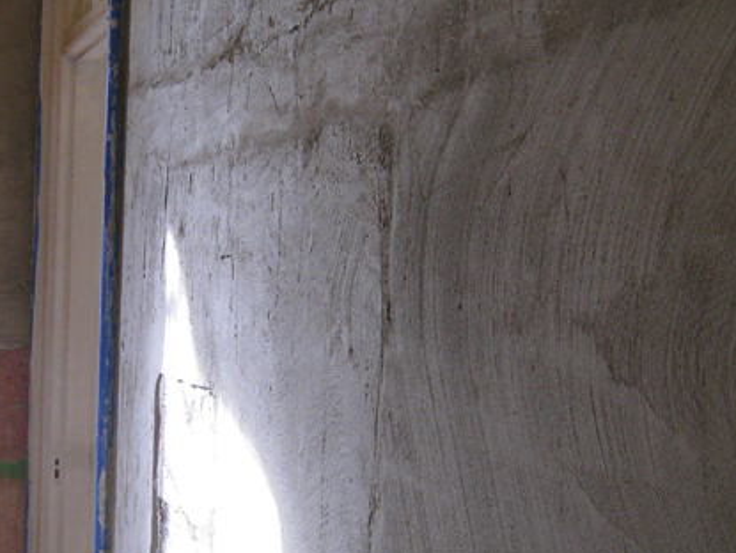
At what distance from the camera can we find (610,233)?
1.03 metres

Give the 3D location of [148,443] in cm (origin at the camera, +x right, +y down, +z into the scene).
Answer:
(-48, 36, 249)

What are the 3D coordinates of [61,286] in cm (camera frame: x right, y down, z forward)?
(-98, 3, 362)

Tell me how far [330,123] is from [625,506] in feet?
2.59

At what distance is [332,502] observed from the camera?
1.57 meters

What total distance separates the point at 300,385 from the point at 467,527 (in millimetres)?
493

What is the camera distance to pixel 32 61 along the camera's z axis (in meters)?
3.88

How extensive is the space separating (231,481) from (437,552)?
73 centimetres

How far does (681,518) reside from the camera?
37.3 inches

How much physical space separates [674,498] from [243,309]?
3.53 feet

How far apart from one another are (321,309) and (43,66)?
8.32 ft

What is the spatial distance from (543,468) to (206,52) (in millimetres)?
1310

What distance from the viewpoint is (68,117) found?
3627 mm

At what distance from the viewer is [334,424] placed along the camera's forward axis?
1570mm

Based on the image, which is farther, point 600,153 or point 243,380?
point 243,380

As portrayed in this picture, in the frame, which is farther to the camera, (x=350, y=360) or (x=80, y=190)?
(x=80, y=190)

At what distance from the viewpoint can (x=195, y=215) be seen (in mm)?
2217

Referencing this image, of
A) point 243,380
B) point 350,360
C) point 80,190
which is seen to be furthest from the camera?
point 80,190

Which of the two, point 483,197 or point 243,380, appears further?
point 243,380

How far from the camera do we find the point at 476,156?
1260 millimetres

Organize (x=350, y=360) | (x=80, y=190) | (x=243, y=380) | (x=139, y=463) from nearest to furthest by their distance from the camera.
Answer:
(x=350, y=360) → (x=243, y=380) → (x=139, y=463) → (x=80, y=190)

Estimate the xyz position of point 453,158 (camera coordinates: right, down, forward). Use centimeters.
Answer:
(9, -13, 131)

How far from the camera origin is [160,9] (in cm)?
252
